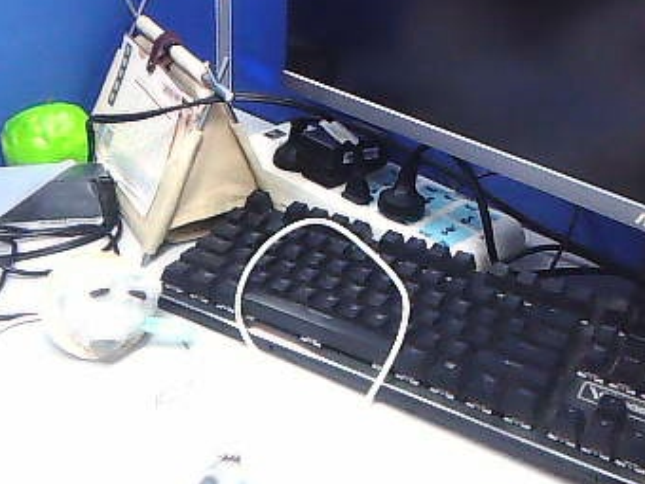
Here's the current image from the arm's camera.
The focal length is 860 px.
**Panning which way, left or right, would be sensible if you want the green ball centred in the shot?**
left

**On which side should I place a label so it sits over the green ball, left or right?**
left

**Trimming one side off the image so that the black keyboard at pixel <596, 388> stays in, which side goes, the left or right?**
left

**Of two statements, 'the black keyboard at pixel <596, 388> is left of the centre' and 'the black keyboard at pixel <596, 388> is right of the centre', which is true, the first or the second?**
the second

